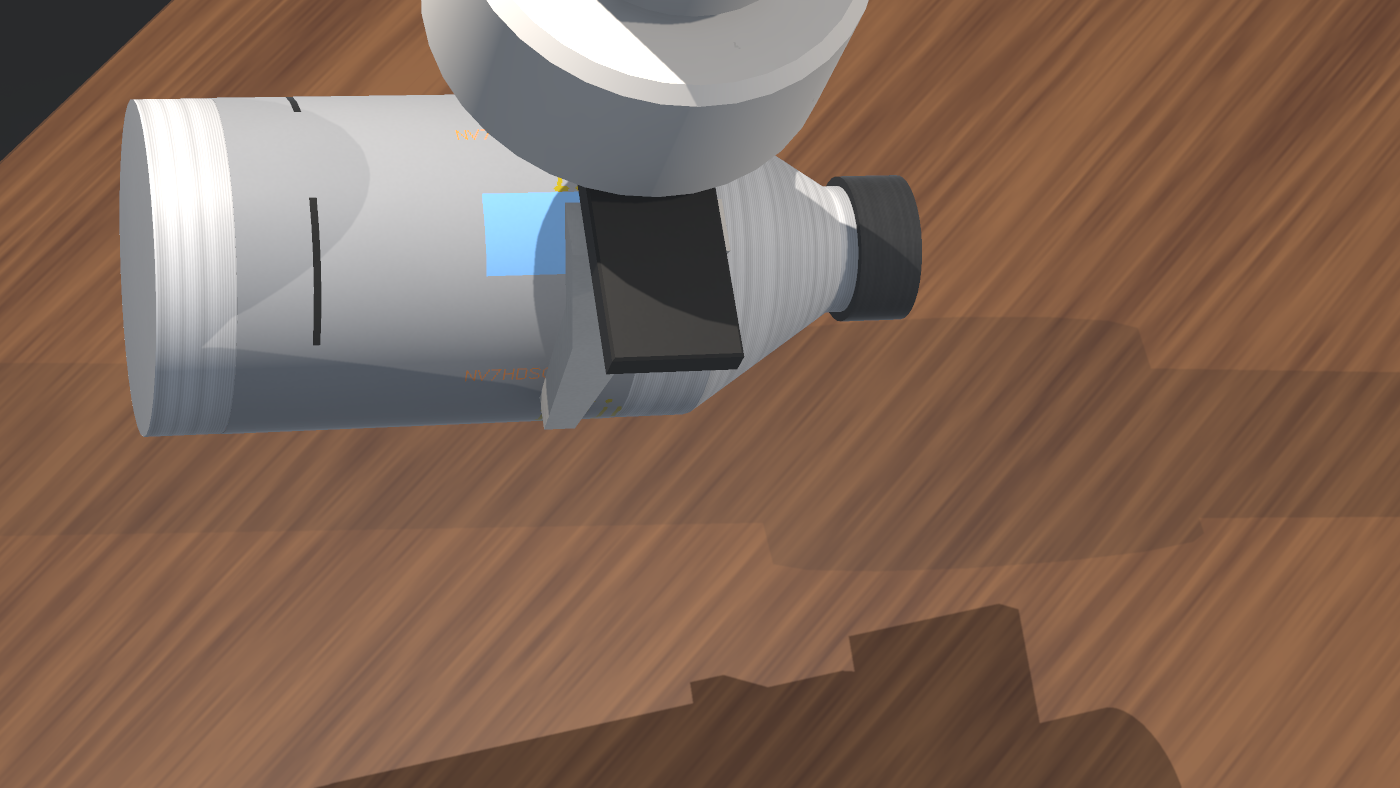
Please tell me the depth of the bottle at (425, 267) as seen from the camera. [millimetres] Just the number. 599
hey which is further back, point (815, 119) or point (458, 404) point (815, 119)
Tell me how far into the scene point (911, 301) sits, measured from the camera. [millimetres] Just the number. 650
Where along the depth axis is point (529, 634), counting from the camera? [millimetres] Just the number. 836
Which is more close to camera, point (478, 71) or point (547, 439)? point (478, 71)
